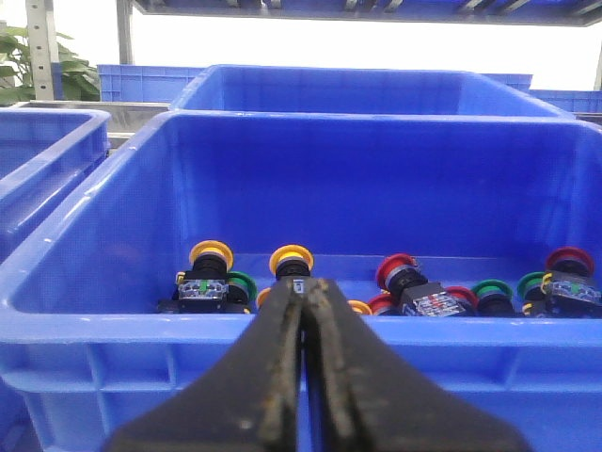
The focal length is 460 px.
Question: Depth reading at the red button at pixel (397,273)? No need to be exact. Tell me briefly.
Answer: I'd say 423 mm.

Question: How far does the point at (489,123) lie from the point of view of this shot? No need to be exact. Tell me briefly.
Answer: About 455 mm.

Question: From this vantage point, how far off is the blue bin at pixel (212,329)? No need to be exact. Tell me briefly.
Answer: I'd say 175 mm.

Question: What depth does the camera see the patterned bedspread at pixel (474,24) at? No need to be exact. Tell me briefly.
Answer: No patterned bedspread in view, so I can't say.

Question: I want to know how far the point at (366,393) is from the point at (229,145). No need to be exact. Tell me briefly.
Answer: 411 mm or so.

